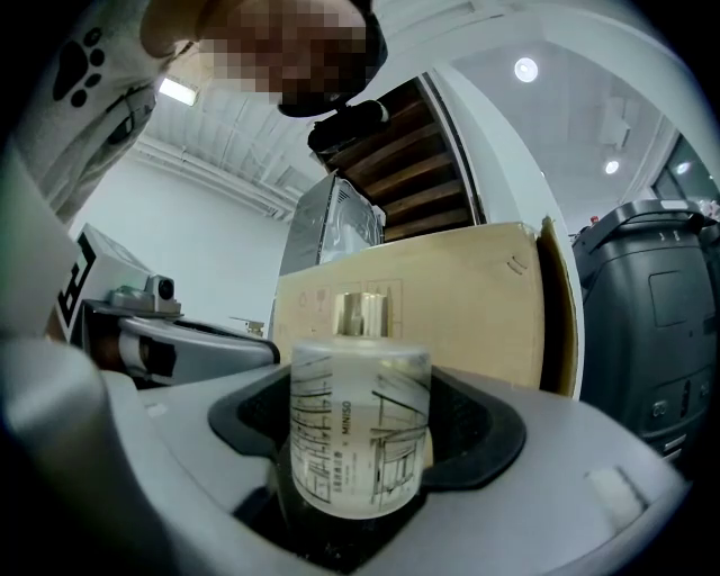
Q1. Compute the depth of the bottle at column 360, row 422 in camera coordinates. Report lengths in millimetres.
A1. 61 millimetres.

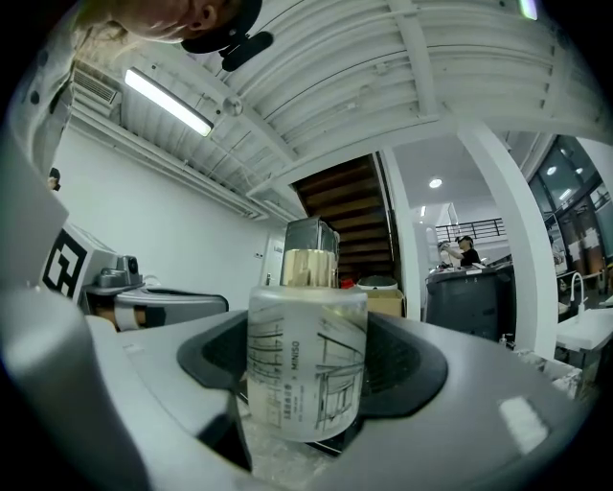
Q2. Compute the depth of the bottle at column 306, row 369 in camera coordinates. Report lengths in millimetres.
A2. 64 millimetres.

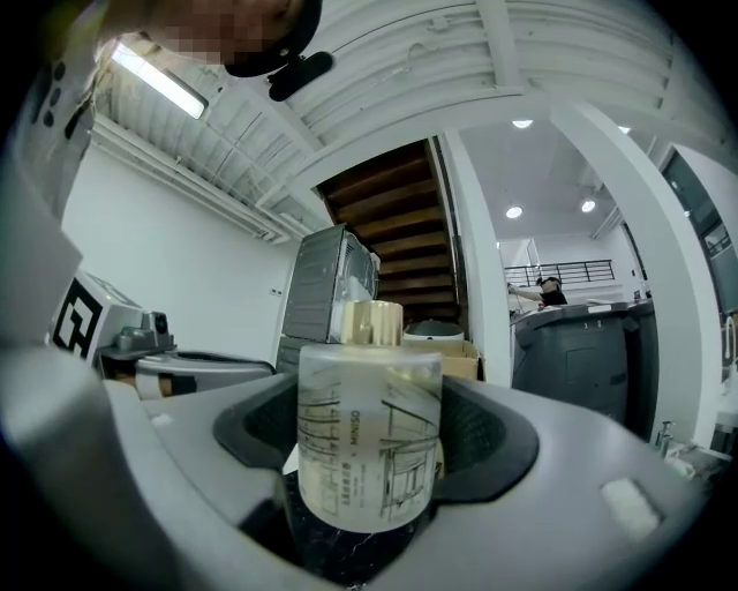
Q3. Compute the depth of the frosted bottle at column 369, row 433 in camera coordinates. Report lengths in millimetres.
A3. 64 millimetres.

